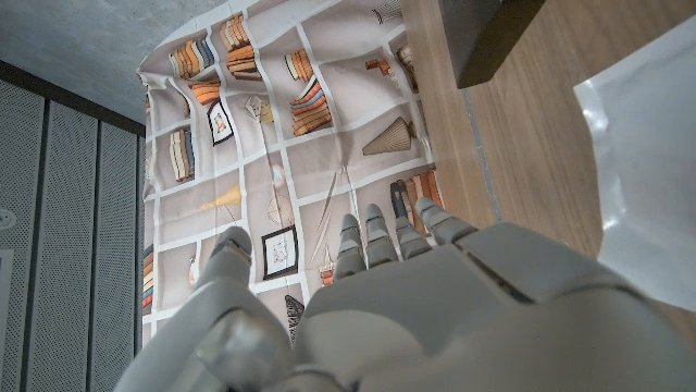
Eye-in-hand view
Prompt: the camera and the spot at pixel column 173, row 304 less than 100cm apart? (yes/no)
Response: yes

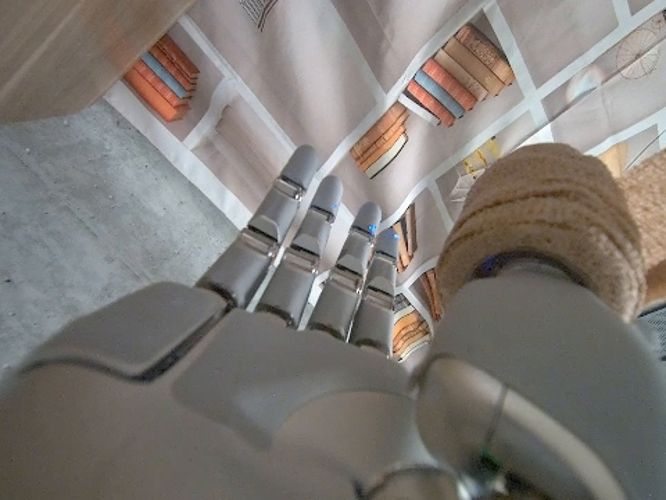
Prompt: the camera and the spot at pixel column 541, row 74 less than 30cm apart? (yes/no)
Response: no

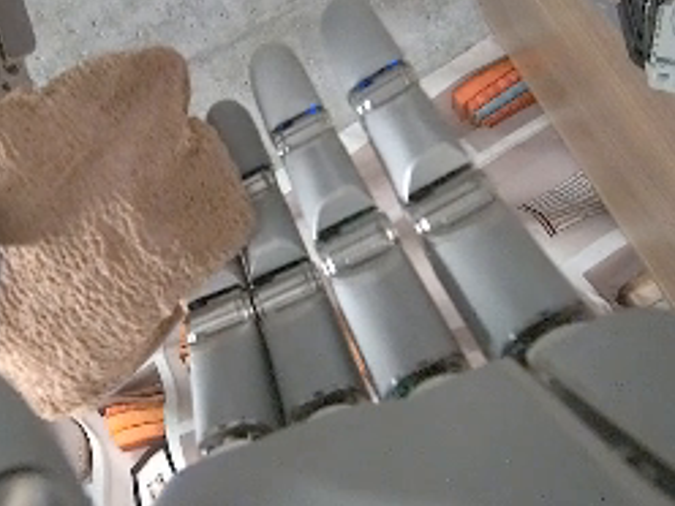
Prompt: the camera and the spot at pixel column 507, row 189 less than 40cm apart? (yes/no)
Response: no

